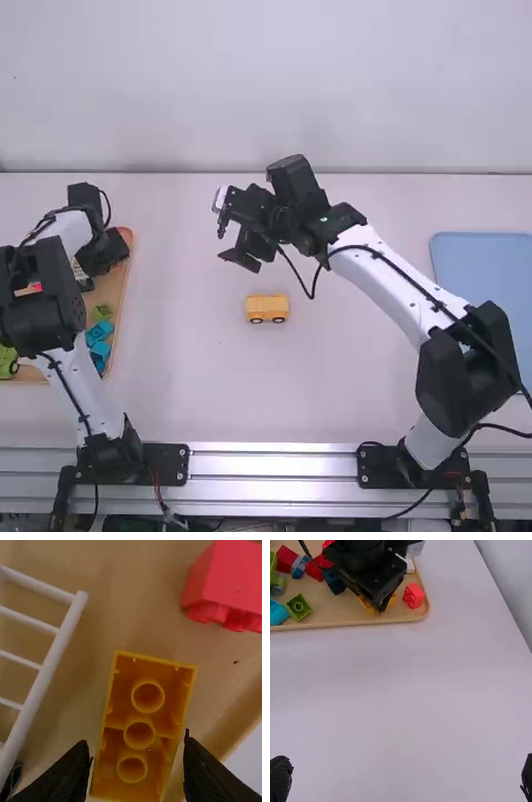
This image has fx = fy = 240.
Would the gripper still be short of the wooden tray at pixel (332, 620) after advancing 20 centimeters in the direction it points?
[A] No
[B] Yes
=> [B] Yes
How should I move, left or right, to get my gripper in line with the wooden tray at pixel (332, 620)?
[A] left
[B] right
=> [A] left
